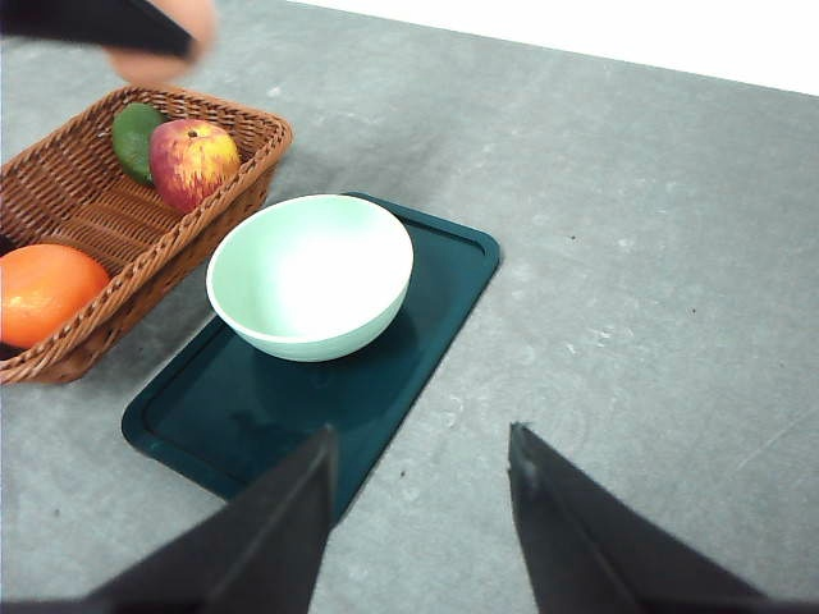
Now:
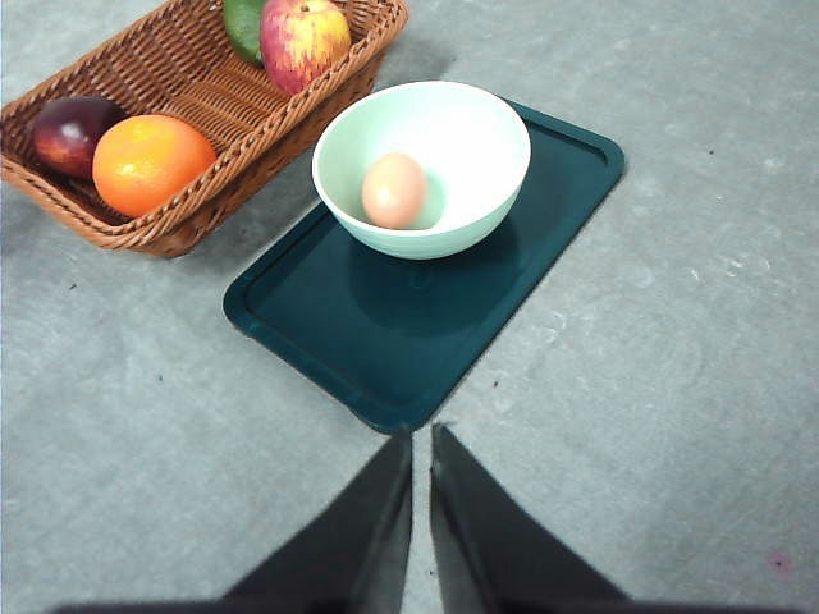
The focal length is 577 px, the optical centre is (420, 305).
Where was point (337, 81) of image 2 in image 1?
[228, 198]
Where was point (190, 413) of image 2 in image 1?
[89, 547]
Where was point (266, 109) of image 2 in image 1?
[160, 226]
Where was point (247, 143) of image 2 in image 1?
[140, 265]
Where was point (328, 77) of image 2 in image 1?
[219, 196]
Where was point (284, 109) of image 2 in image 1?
[177, 228]
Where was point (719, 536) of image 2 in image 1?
hidden
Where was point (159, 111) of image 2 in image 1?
[48, 237]
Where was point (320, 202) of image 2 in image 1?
[216, 316]
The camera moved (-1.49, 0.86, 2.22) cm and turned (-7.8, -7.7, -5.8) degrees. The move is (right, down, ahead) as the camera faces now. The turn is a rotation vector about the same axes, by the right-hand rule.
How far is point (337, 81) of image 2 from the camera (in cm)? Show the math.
Match in image 1: (228, 198)
Lens distortion: small
Without the rotation = (228, 198) rotated by (7.8, 7.7, 5.8) degrees = (321, 104)
Shift in y = 104 − 81 = 23 px
Pixels from centre = 104 − 305 = -201 px
Depth = (focal length × move down − pixels from centre × move ahead) ÷ shift = (577 × 0.86 − (-201) × 2.22) ÷ 23 = (496.22 − (-446.22)) ÷ 23 = 942.44 ÷ 23 = 41.0 cm
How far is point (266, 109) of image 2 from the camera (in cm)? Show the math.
Match in image 1: (160, 226)
Lens distortion: small
Without the rotation = (160, 226) rotated by (7.8, 7.7, 5.8) degrees = (255, 128)
Shift in y = 128 − 109 = 19 px
Pixels from centre = 128 − 305 = -177 px
Depth = (focal length × move down − pixels from centre × move ahead) ÷ shift = (577 × 0.86 − (-177) × 2.22) ÷ 19 = (496.22 − (-392.94)) ÷ 19 = 889.16 ÷ 19 = 46.8 cm
